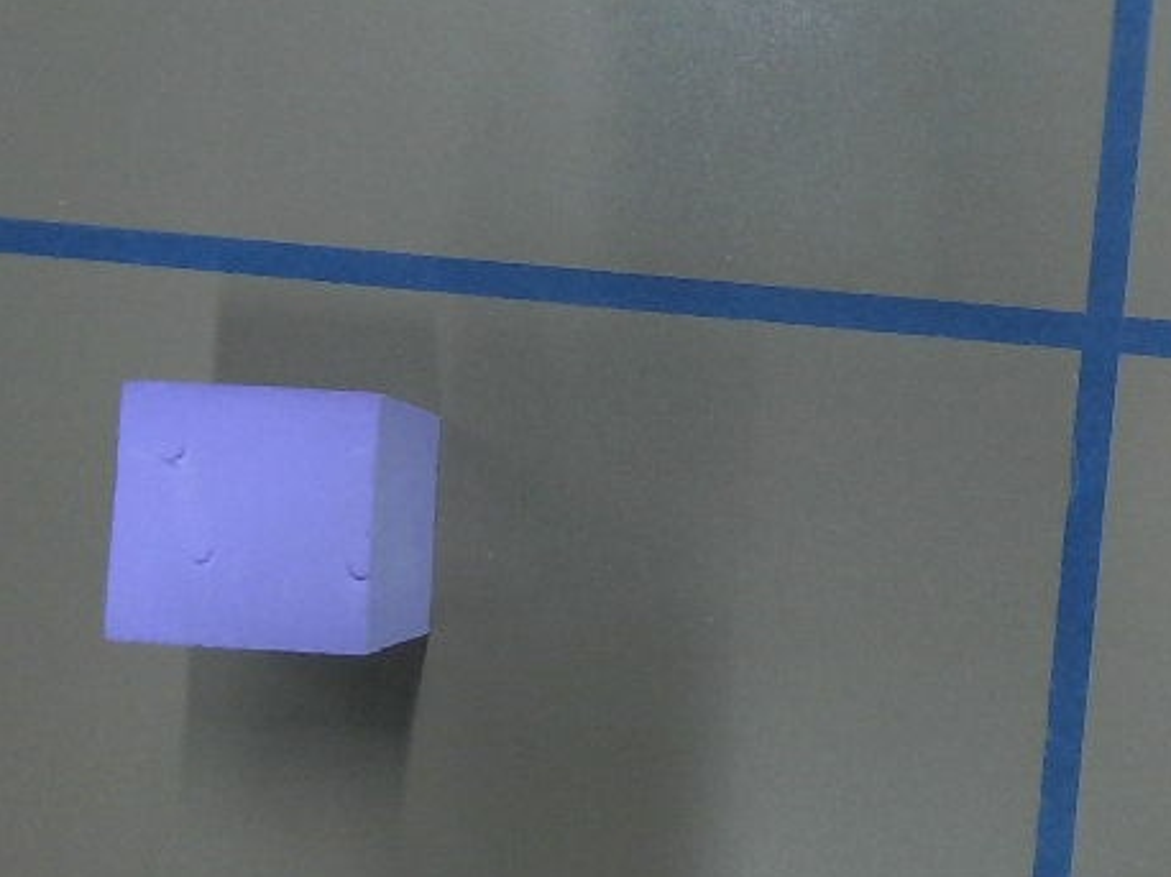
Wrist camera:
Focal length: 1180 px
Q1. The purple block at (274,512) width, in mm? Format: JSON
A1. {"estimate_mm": 79}

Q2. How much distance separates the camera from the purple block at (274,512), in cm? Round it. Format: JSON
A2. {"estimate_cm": 27}

